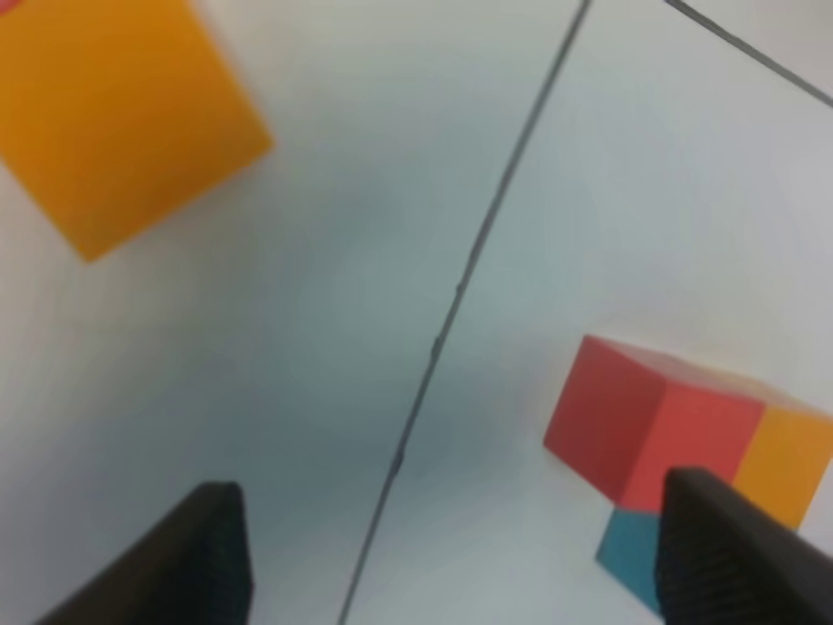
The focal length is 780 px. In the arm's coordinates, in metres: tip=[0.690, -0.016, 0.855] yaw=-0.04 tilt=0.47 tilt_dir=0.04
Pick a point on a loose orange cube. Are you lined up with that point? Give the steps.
Loose orange cube: pixel (117, 119)
Spot straight below the gripper: (260, 323)
Offset right in the image ≈ -0.032 m
Offset up in the image ≈ 0.056 m
Image right, in the arm's axes = (cos(yaw), sin(yaw)) = (cos(-0.04), sin(-0.04)) = (0.999, -0.040)
Image up, in the arm's axes = (-sin(yaw), cos(yaw)) = (0.040, 0.999)
Move = offset right × image right + offset up × image up = -0.032 × (0.999, -0.040) + 0.056 × (0.040, 0.999) = (-0.030, 0.057) m
New position = tip + move = (0.690, -0.016) + (-0.030, 0.057) = (0.660, 0.041) m
Length of the move = √((-0.030)² + 0.057²) = 0.064 m
Lined up (within 0.02 m)? 0.064 ≥ 0.02, so no
